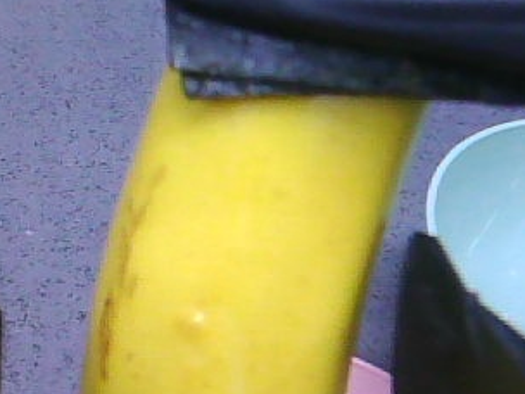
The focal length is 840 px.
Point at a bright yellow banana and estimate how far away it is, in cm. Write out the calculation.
Pixel: (258, 199)
Endpoints: (93, 317), (347, 357)
Span in the image = √((347 − 93)² + (357 − 317)²) = 257 px
Physical span ≈ 3.3 cm
Depth = focal length × physical span ÷ span in the image = 840 × 3.3 ÷ 257 = 10.8 cm
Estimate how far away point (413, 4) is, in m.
0.089
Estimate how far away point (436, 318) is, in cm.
11.6
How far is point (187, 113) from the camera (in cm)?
10.6
